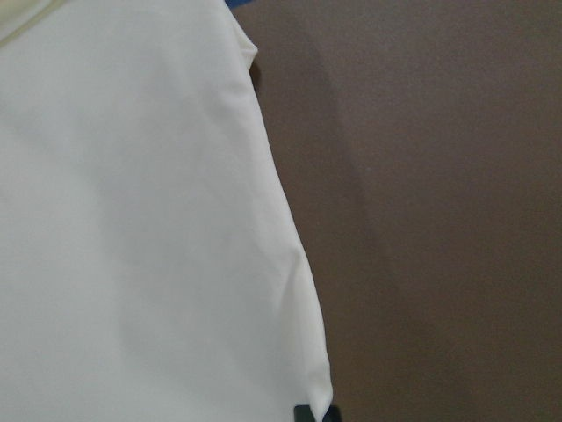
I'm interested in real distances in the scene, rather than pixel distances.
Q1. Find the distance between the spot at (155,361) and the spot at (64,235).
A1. Just about 8.0 cm.

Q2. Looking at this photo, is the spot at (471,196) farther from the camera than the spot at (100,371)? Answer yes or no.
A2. no

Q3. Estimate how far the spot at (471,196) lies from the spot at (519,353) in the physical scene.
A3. About 6.8 cm apart.

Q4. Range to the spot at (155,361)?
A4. Somewhere near 19.7 cm.

